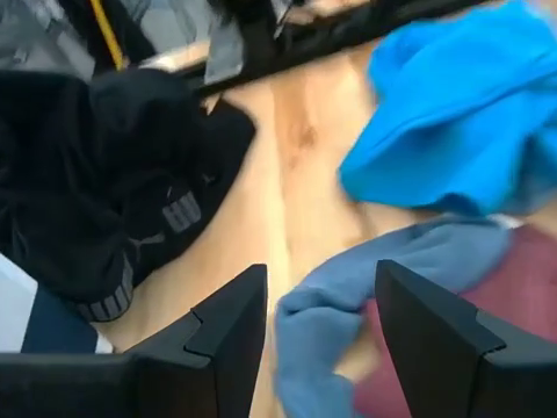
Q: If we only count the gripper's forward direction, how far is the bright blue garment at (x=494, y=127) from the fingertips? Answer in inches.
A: 5.8 inches
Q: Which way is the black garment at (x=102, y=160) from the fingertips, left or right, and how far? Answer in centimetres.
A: left by 14.9 centimetres
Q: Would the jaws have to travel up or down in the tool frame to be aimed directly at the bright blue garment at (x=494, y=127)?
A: up
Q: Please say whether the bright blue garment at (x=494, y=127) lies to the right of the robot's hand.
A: yes
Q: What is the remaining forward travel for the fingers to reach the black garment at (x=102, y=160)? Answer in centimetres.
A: 17.1 centimetres
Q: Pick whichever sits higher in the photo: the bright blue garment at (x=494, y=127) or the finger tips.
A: the bright blue garment at (x=494, y=127)
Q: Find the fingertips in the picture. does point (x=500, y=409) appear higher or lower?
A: lower
